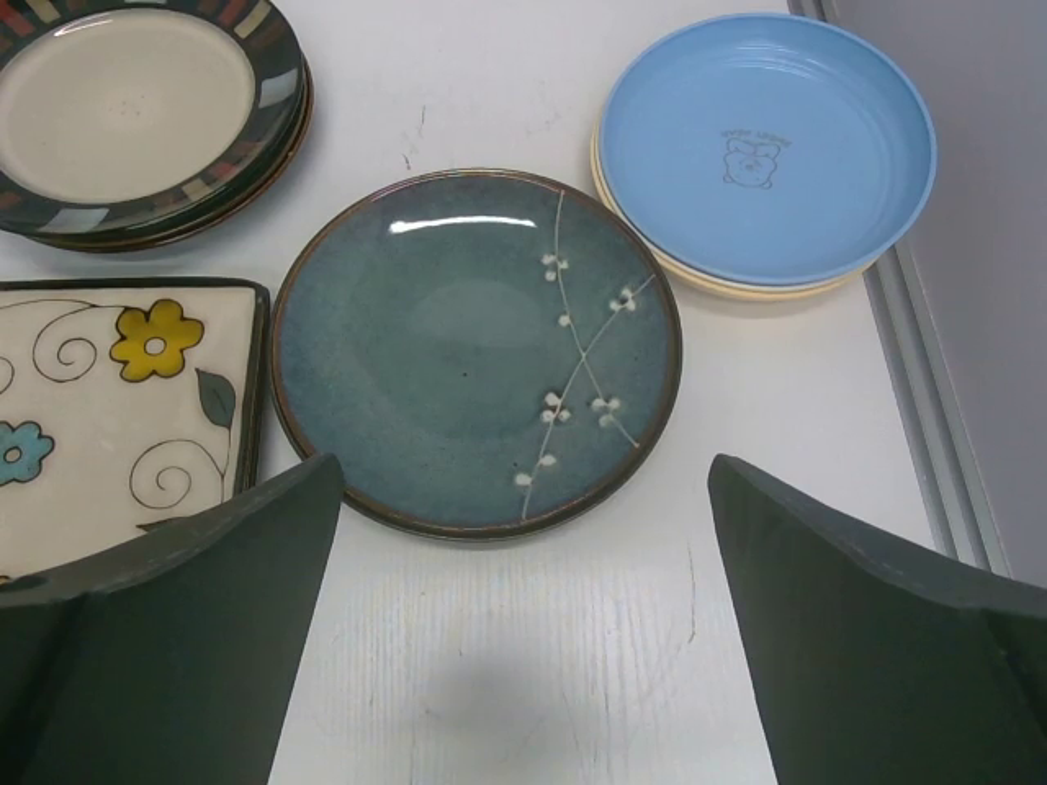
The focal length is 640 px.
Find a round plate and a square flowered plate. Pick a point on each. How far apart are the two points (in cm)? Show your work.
Round plate: pixel (478, 339), depth ≈ 36.1 cm
Square flowered plate: pixel (133, 391), depth ≈ 34.7 cm
Offset across the image ≈ 19.1 cm
Depth offset = 36.1 - 34.7 = 1.4 cm
Straight-line distance = sqrt(offset across the image^2 + depth offset^2) = sqrt(19.1^2 + 1.4^2) = 19.2 cm
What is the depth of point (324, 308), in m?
0.351
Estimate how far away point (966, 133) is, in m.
0.405
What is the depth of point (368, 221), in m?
0.368
